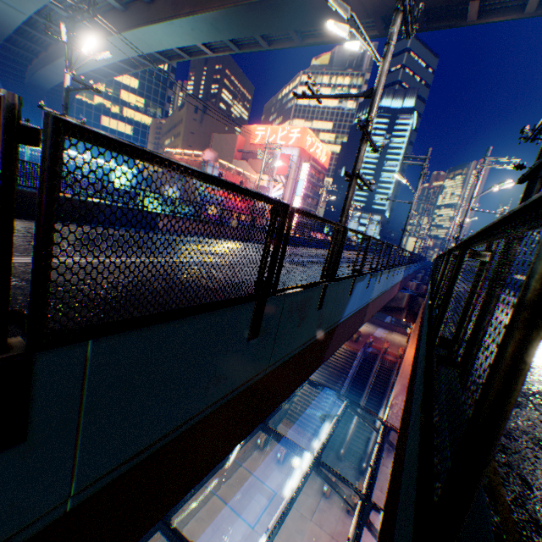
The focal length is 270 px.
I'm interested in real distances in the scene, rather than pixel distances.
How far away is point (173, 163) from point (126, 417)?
6.62 ft

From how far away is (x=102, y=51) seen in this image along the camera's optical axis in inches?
853

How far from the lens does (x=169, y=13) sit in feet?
53.0

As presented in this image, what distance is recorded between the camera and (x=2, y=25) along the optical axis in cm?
2128

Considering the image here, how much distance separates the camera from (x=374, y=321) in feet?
150

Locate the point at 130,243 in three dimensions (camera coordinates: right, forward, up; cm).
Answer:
(-648, 1253, 127)

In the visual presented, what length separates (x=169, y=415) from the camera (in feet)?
8.73

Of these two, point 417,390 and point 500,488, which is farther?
point 417,390

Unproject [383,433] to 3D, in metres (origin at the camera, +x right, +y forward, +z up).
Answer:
(7.65, 18.47, -11.05)

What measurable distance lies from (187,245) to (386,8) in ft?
48.4

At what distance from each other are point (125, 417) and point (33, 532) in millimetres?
818

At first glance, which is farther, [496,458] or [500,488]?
[496,458]

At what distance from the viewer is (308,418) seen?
27.4 m

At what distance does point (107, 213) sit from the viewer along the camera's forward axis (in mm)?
15453

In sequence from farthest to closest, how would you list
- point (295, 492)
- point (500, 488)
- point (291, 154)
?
1. point (291, 154)
2. point (295, 492)
3. point (500, 488)

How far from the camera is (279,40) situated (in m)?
18.5

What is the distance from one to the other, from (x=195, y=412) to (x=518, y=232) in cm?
318

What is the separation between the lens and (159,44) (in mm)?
18859

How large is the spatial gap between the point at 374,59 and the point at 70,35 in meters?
13.1

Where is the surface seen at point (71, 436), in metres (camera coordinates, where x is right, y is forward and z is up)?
(-1.37, 1.86, -1.13)

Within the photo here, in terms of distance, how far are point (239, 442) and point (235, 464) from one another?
21.2m

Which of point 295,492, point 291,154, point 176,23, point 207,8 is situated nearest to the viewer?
point 295,492

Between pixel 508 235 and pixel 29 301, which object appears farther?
pixel 29 301
